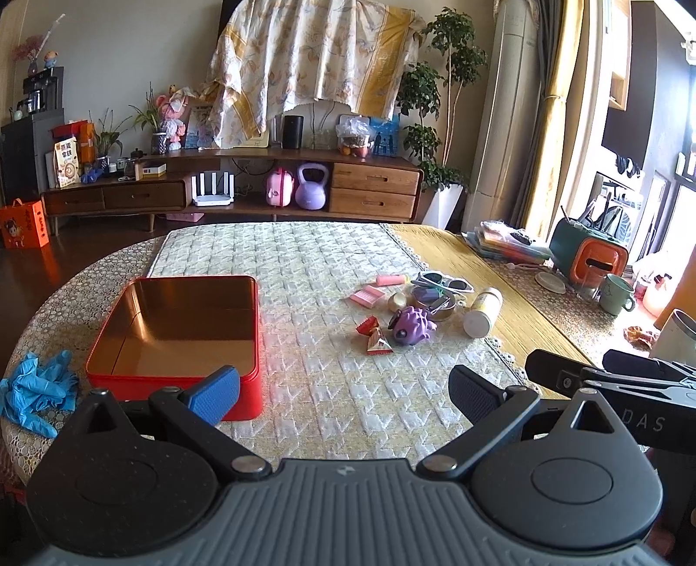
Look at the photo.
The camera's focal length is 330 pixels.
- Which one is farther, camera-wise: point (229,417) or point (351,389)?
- Point (351,389).
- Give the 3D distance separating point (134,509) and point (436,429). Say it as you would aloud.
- Thirty-two centimetres.
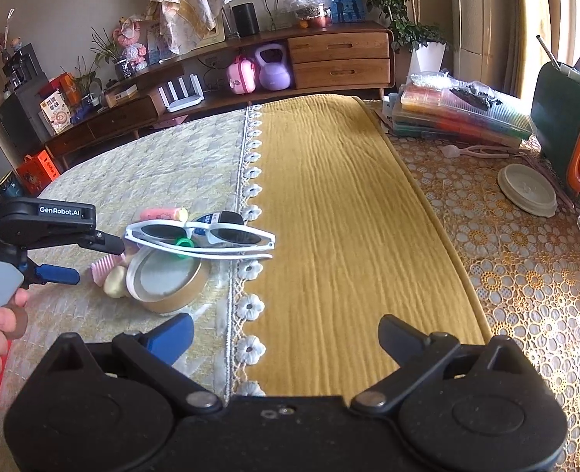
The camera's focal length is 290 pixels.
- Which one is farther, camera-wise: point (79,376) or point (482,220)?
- Point (482,220).
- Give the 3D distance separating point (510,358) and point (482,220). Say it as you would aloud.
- Twenty-one centimetres.
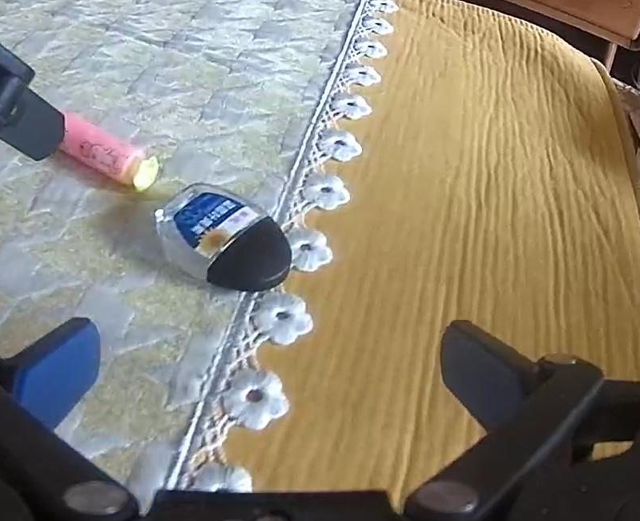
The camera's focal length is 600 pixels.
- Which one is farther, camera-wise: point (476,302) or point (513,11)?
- Point (513,11).
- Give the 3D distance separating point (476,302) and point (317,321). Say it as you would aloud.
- Seven centimetres.
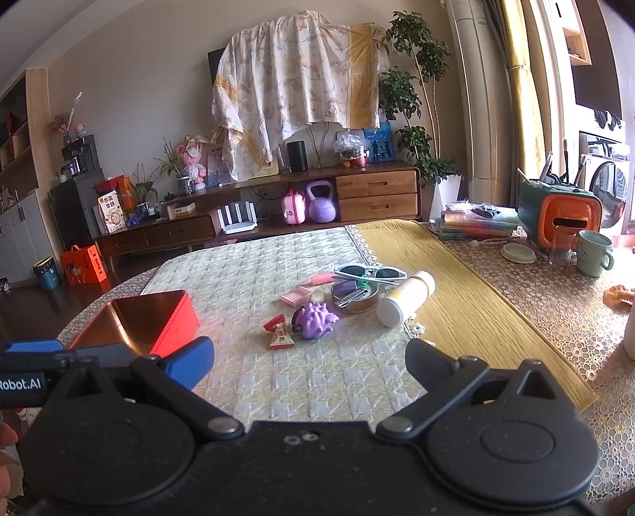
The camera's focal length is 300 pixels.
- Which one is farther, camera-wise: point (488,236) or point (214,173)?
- Point (214,173).
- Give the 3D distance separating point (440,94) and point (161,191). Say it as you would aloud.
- Two hundred eighteen centimetres.
